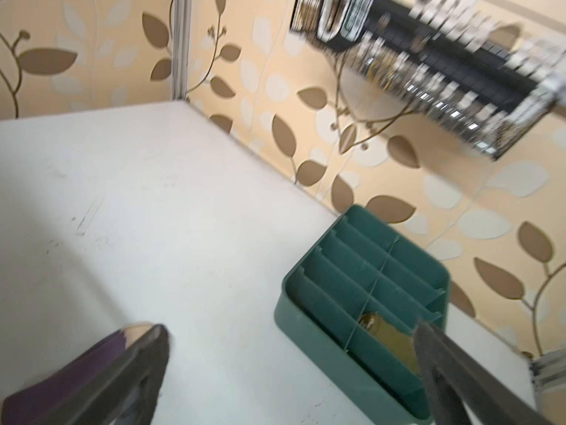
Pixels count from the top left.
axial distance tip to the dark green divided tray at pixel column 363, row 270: 29.2cm.
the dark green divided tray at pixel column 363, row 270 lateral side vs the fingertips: Right.
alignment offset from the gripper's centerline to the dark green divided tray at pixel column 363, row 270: Right: 13.7cm; down: 23.3cm.
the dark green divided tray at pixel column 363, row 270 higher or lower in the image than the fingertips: Higher.
